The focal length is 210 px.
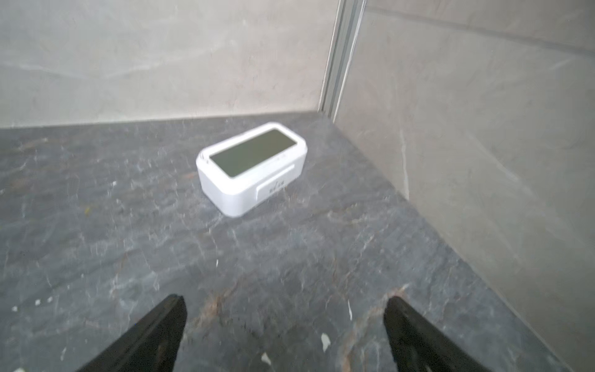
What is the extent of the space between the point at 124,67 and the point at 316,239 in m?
0.408

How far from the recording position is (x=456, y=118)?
27.4cm

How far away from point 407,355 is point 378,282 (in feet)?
0.448

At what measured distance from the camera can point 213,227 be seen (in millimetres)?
232

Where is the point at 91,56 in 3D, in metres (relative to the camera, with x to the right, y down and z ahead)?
(-0.306, -0.193, 0.329)

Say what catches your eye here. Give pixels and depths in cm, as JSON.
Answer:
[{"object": "white rectangular clock", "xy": [251, 167], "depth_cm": 23.7}]

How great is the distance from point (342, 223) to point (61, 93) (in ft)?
1.592

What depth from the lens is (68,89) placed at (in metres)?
0.344

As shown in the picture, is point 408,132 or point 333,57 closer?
point 408,132

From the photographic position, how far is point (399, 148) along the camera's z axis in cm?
36.2

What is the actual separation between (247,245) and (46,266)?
17.8cm

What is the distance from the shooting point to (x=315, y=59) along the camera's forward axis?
0.448 m

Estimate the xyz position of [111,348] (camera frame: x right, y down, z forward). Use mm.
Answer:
(-53, 47, 64)

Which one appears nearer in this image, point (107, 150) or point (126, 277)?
point (126, 277)

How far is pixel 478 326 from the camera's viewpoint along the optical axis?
18.4 centimetres

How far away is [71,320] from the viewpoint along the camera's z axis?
0.526ft

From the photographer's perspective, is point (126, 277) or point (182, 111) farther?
point (182, 111)

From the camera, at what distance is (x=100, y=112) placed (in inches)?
14.82
